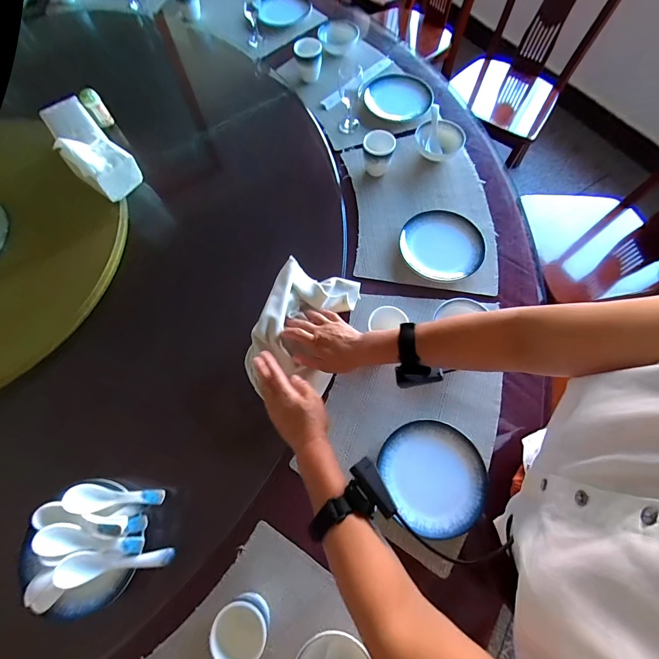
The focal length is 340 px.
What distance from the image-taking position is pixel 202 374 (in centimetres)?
86.7

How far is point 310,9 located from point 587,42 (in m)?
1.41

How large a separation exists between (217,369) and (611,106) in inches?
96.07

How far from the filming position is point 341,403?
2.001 ft

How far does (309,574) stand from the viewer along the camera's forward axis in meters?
0.52

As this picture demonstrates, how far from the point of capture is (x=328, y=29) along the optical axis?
94.8cm

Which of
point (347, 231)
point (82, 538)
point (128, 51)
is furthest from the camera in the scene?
point (128, 51)

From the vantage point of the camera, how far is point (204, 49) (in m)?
1.12

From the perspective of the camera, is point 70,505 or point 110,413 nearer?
point 70,505

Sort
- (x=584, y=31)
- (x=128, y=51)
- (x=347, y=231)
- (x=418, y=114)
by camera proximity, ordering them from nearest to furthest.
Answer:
(x=347, y=231) → (x=418, y=114) → (x=128, y=51) → (x=584, y=31)

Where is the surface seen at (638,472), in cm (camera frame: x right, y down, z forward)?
(21.5, 9.9, 23.3)

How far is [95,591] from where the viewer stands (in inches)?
18.99

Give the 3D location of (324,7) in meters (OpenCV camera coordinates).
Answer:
(-0.015, -0.988, 1.028)

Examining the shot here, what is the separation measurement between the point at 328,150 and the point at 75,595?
960 millimetres

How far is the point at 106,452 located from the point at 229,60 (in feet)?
3.96

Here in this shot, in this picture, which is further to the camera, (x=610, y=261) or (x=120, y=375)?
(x=610, y=261)

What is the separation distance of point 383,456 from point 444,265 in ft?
1.30

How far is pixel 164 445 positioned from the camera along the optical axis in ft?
2.66

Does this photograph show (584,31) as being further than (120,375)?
Yes

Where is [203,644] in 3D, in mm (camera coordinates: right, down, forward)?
(-187, 468, 498)

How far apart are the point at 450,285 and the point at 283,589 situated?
61.0cm

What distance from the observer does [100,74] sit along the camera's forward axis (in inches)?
51.94

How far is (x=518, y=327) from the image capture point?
390 millimetres
